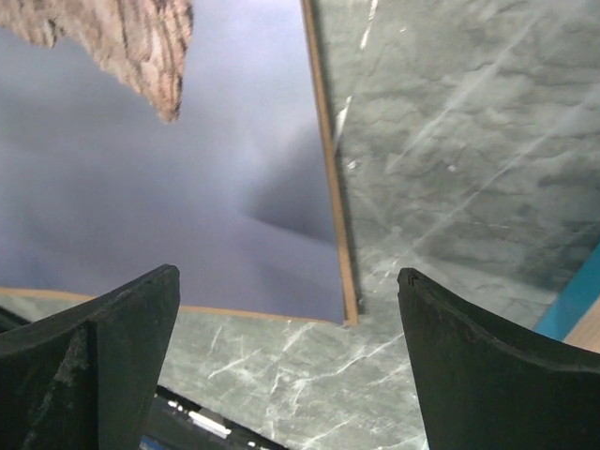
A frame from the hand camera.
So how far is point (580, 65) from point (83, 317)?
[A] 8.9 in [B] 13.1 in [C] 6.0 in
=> C
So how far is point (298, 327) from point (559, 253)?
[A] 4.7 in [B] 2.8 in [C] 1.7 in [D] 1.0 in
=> A
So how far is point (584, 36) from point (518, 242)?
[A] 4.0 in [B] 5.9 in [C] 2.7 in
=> C
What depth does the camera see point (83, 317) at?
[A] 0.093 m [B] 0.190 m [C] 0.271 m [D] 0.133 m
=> A
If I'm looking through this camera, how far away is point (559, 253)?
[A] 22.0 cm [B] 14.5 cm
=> B
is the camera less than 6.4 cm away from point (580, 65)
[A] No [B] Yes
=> A
